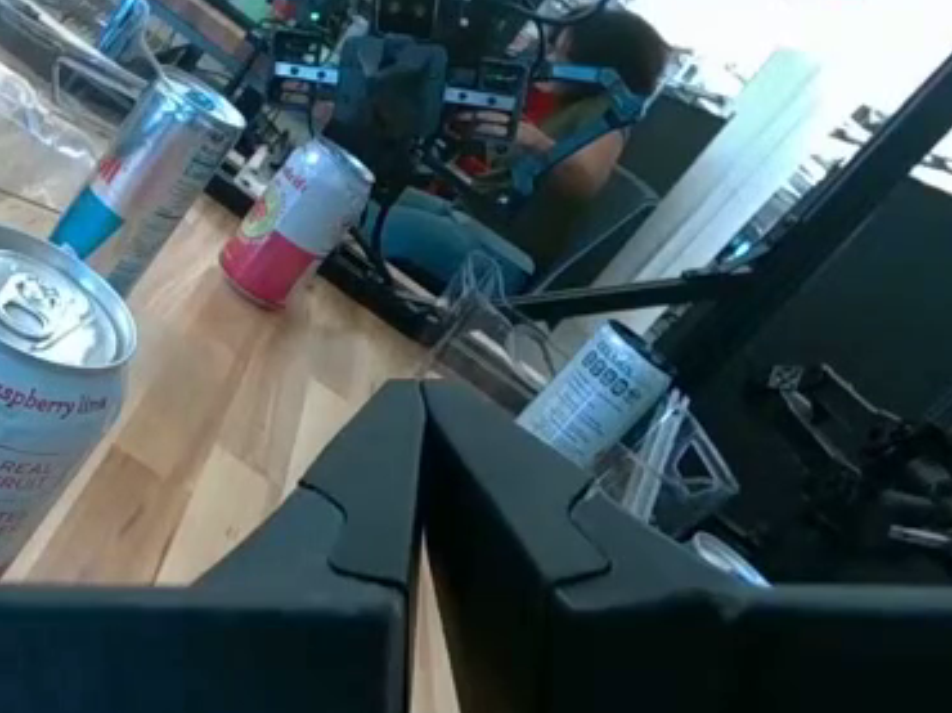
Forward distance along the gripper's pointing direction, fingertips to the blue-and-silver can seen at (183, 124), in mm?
307
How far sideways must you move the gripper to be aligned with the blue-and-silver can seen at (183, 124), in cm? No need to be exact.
9 to the left
